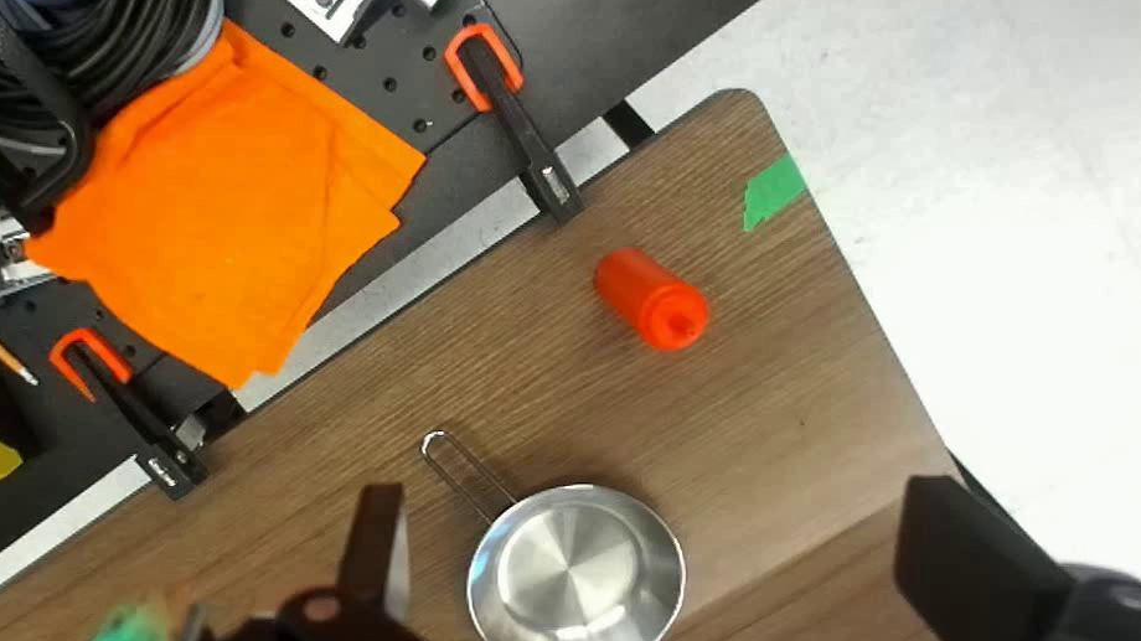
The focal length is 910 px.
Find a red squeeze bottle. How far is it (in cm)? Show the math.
Location: (656, 301)
Edge pixels: (628, 322), (673, 274)
Apparent span = √((673 − 628)² + (322 − 274)²) = 66 px
Physical span ≈ 3.2 cm
Depth = focal length × physical span / apparent span = 910 × 3.2 / 66 = 44.1 cm
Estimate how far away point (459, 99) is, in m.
0.475
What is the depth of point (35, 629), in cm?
57.7
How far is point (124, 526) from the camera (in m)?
0.558
